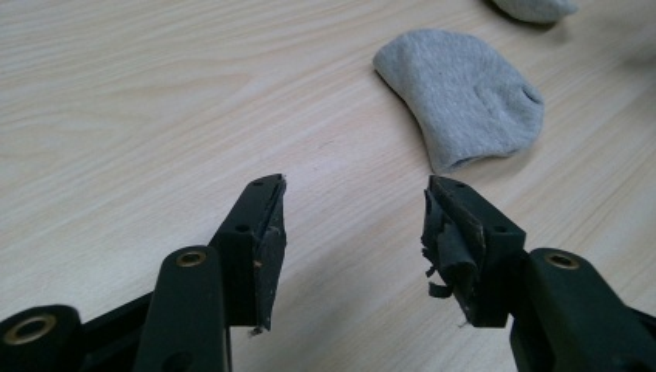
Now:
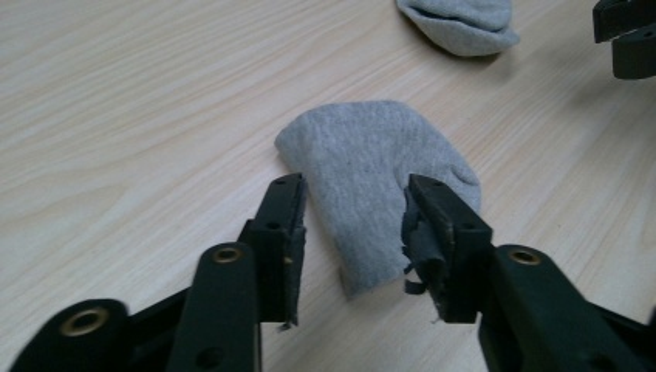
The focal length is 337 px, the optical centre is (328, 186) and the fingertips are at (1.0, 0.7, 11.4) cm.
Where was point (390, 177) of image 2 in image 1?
[471, 90]
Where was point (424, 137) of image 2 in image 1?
[499, 66]
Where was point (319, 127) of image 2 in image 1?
[418, 44]
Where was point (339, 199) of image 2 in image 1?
[434, 96]
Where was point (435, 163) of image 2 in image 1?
[509, 82]
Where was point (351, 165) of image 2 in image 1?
[442, 75]
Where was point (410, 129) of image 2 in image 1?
[487, 59]
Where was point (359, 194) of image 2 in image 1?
[448, 96]
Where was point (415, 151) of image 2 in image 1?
[490, 75]
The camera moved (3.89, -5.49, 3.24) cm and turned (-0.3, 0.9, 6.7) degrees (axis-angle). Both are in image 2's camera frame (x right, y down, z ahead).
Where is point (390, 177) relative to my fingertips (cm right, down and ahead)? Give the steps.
In image 1: (471, 90)
Lens distortion: small
Without the rotation = (471, 90) rotated by (0.3, -0.9, -6.7) degrees = (453, 73)
Shift in y = 73 - 177 = -104 px
Pixels from centre = 73 - 186 = -113 px
Depth = (focal length · move down - pixels from centre · move ahead) / shift = (337 · (-5.49) - (-113) · 3.24) / (-104) = (-1850.13 - (-366.12)) / (-104) = -1484.01 / (-104) = 14.3 cm
Right of the camera = (x - centre x) · depth / focal length = (390 - 328) · 14.3 / 337 = 2.6 cm
Down from the camera = (y - centre y) · depth / focal length = (177 - 186) · 14.3 / 337 = -0.4 cm
Offset = (right, down, depth) - fingertips = (2.6, -0.4, 14.3) - (1.0, 0.7, 11.4) = (1.6, -1.1, 2.9) cm
Between the fingers? no
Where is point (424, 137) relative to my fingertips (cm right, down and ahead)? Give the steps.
In image 1: (499, 66)
Lens distortion: small
Without the rotation = (499, 66) rotated by (0.3, -0.9, -6.7) degrees = (478, 46)
Shift in y = 46 - 137 = -91 px
Pixels from centre = 46 - 186 = -140 px
Depth = (focal length · move down - pixels from centre · move ahead) / shift = (337 · (-5.49) - (-140) · 3.24) / (-91) = (-1850.13 - (-453.6)) / (-91) = -1396.53 / (-91) = 15.3 cm
Right of the camera = (x - centre x) · depth / focal length = (424 - 328) · 15.3 / 337 = 4.4 cm
Down from the camera = (y - centre y) · depth / focal length = (137 - 186) · 15.3 / 337 = -2.2 cm
Offset = (right, down, depth) - fingertips = (4.4, -2.2, 15.3) - (1.0, 0.7, 11.4) = (3.4, -2.9, 3.9) cm
Between the fingers? no
